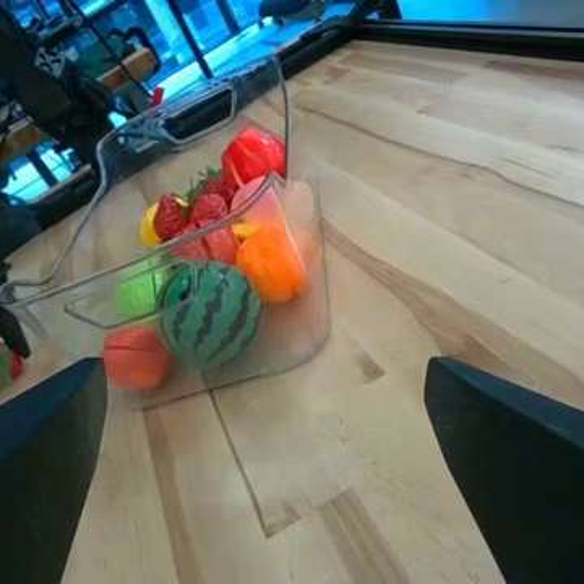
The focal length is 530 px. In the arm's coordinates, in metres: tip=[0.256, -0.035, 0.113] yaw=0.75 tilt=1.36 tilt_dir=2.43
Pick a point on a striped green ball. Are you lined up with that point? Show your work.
Striped green ball: at (210, 317)
Going straight down, the gripper lands: below the picture
Gap right in the picture ≈ -0.065 m
Gap up in the picture ≈ 0.151 m
Picture right, in the arm's axes = (cos(yaw), sin(yaw)) = (cos(0.75), sin(0.75)) = (0.732, 0.682)
Picture up, in the arm's axes = (-sin(yaw), cos(yaw)) = (-0.682, 0.732)
Move = gap right * picture right + gap up * picture up = -0.065 * (0.732, 0.682) + 0.151 * (-0.682, 0.732) = (-0.151, 0.066) m
Target = tip + move = (0.256, -0.035) + (-0.151, 0.066) = (0.105, 0.031) m
Length of the move = sqrt((-0.151)^2 + 0.066^2) = 0.165 m
Lined up (within 0.02 m)? 0.165 >= 0.02, so no
